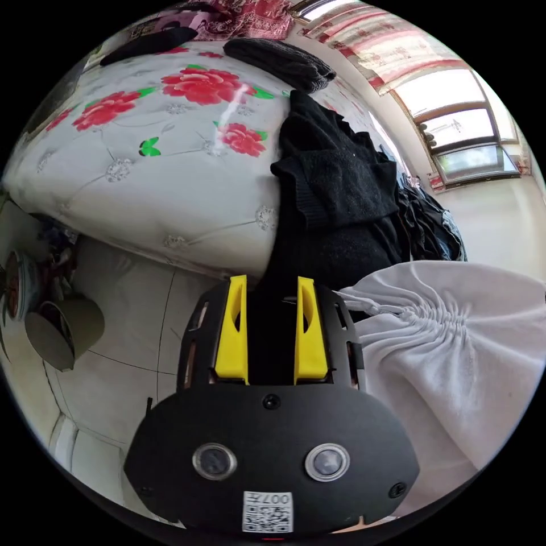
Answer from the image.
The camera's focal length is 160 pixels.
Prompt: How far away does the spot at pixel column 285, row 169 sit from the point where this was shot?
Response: It's 214 mm away.

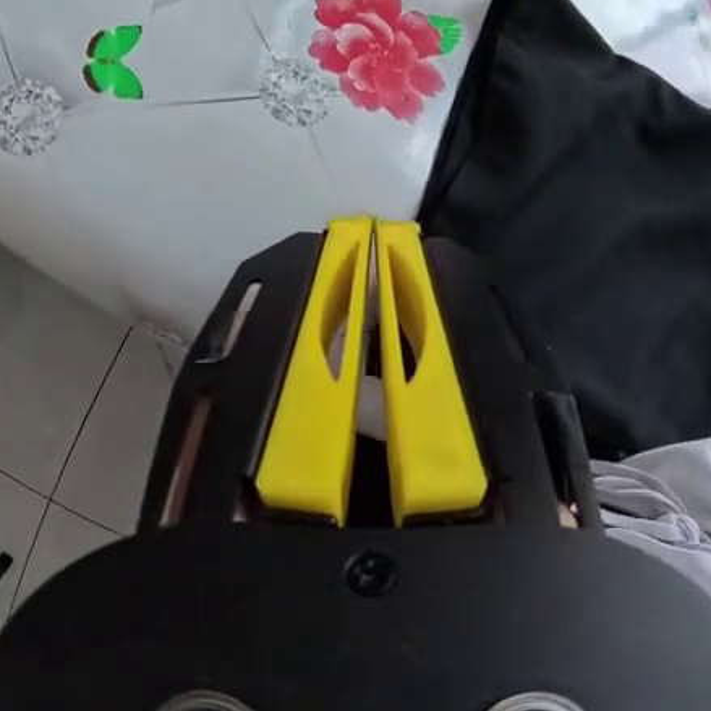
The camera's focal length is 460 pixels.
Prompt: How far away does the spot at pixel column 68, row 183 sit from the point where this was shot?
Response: It's 177 mm away.

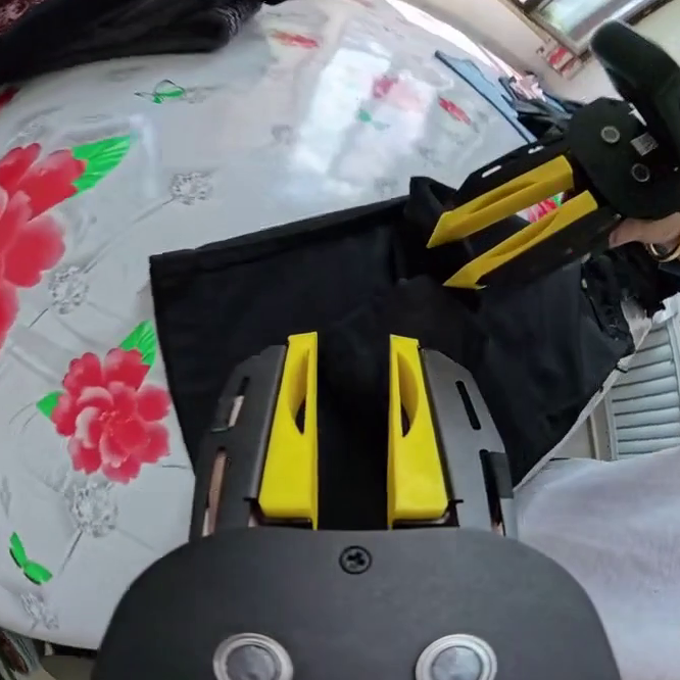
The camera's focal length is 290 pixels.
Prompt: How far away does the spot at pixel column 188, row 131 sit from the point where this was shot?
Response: It's 225 mm away.

